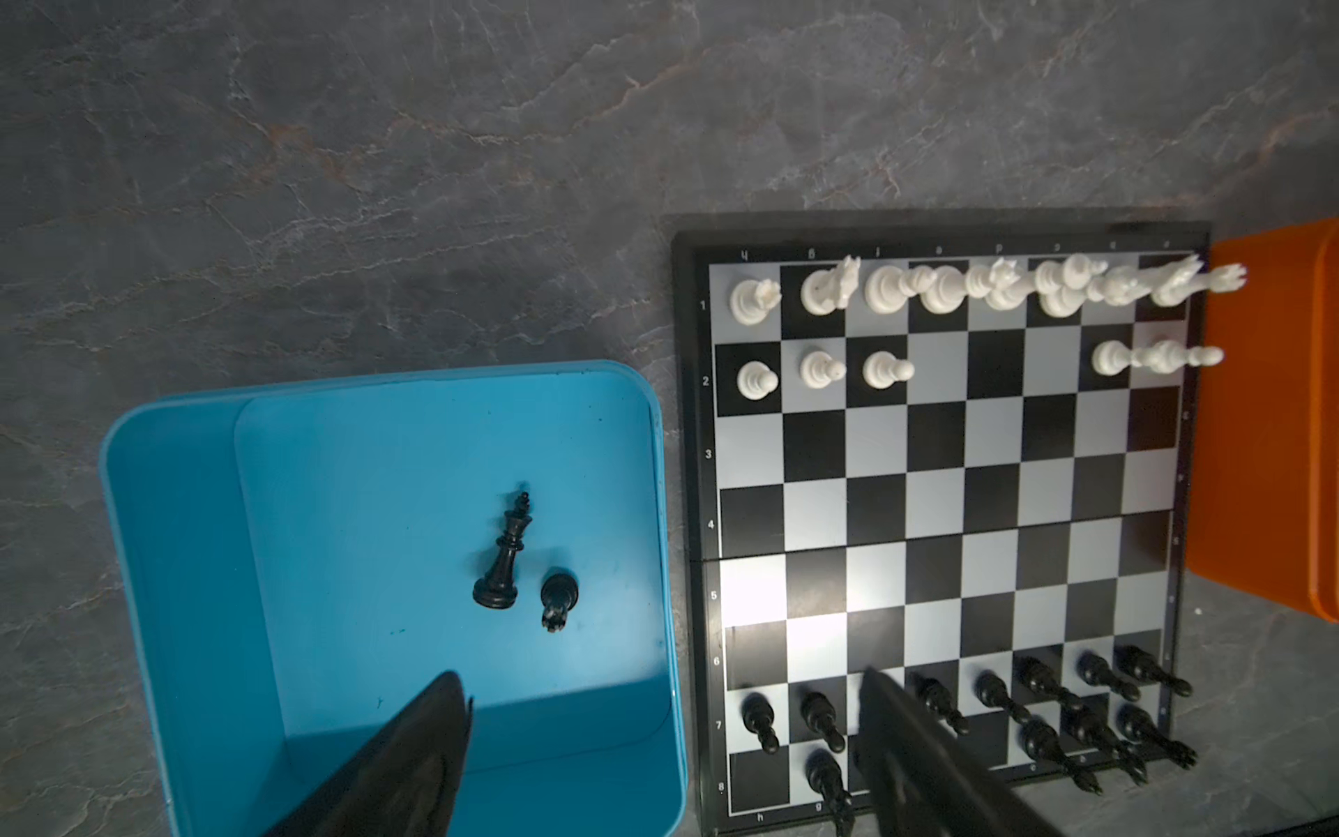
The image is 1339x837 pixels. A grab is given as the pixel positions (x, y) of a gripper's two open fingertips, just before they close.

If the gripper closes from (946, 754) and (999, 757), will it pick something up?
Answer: No

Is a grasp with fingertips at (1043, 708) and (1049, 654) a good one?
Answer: Yes

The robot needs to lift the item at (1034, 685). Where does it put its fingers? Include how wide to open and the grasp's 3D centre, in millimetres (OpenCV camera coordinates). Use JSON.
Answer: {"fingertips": [[1026, 699], [1058, 663]], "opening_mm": 25, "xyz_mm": [201, 127, 249]}

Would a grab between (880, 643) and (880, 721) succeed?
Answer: No

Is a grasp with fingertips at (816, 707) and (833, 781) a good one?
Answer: No

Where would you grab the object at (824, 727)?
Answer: [[819, 755], [822, 677]]

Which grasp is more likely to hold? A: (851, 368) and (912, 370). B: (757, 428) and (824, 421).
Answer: A

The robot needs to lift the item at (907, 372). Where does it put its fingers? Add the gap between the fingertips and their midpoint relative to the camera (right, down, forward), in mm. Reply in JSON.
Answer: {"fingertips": [[872, 329], [888, 412]], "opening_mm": 37, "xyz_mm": [100, -24, 218]}

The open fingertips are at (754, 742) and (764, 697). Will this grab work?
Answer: Yes

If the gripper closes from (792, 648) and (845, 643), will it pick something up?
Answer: No

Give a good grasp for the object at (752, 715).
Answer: [[732, 721], [787, 718]]

